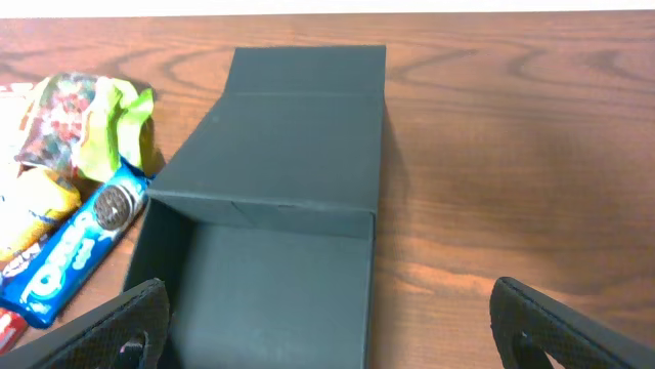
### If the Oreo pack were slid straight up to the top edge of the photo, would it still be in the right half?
no

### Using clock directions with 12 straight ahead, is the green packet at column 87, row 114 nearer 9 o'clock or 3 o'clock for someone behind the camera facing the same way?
9 o'clock

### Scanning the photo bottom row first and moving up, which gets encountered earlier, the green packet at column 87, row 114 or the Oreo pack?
the Oreo pack

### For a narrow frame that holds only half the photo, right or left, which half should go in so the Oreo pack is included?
left

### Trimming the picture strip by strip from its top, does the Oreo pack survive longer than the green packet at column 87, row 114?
yes

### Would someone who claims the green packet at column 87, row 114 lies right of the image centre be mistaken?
yes

